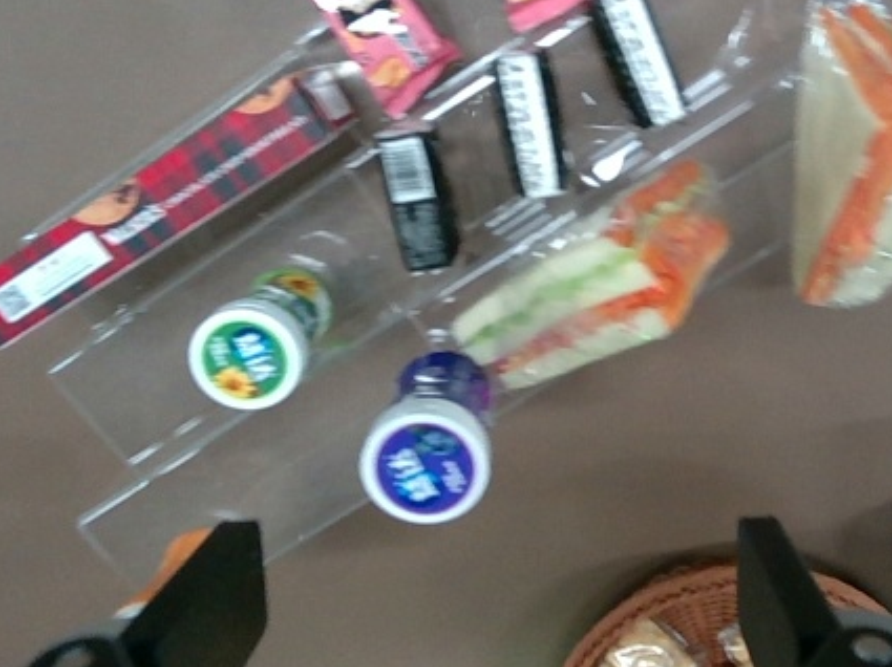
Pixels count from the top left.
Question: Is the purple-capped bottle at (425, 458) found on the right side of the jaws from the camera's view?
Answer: No.

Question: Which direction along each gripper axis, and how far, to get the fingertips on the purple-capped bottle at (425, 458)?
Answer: 5.0 centimetres left; 6.3 centimetres down; 19.1 centimetres forward.

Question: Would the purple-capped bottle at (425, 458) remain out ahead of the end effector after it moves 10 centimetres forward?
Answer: Yes.

